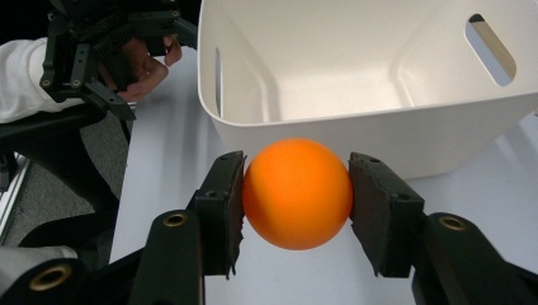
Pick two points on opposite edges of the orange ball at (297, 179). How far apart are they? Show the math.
Real size ≈ 3.6 cm
Endpoints: (297, 139), (297, 249)
Size in pixels = 249 − 139 = 110 px
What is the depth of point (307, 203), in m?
0.081
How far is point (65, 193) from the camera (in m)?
1.139
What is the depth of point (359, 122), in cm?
18.0
